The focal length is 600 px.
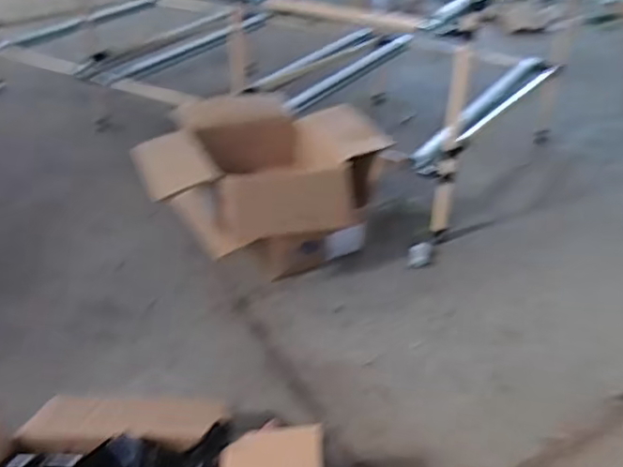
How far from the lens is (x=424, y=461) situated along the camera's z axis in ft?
3.278

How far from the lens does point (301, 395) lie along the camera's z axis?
112.7 cm

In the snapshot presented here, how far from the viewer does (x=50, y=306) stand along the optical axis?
50.04 inches

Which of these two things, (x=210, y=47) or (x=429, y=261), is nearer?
(x=429, y=261)

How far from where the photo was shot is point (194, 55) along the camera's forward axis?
91.07 inches

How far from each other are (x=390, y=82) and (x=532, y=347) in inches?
49.46

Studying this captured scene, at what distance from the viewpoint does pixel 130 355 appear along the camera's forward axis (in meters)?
1.194

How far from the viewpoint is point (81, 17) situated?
201.3cm

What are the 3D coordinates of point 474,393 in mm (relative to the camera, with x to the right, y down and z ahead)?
(295, 290, 1094)

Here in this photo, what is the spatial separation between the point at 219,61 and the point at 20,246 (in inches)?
50.42

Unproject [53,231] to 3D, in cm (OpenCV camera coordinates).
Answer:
(-63.1, -0.6, 147.7)

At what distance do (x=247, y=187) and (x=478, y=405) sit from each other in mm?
626

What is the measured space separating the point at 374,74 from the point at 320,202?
3.383 ft

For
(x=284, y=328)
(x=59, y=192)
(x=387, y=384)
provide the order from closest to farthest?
1. (x=387, y=384)
2. (x=284, y=328)
3. (x=59, y=192)

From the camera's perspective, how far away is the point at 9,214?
1.461 m

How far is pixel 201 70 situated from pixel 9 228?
3.793 ft

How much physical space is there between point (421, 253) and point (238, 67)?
2.336 ft

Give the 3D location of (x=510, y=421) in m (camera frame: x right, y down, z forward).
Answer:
(0.342, 0.322, 1.034)

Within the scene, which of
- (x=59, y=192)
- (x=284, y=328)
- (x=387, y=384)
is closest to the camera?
(x=387, y=384)

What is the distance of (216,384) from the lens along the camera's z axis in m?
1.138

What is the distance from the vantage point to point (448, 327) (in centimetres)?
130.8

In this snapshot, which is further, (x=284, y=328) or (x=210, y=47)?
(x=210, y=47)

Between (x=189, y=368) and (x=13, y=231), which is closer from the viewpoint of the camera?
(x=189, y=368)
